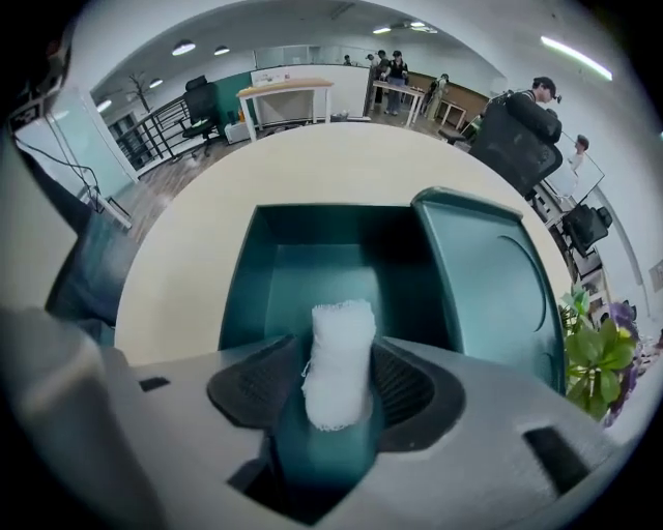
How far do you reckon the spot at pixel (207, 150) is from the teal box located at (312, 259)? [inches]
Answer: roughly 122.9 in
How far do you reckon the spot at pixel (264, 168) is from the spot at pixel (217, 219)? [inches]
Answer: roughly 5.0 in
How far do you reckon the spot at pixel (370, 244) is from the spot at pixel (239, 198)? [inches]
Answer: roughly 7.7 in
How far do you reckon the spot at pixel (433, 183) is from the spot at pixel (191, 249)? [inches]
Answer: roughly 15.7 in
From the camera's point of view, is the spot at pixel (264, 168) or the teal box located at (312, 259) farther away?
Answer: the spot at pixel (264, 168)
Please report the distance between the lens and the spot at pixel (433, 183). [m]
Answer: roughly 0.243 m
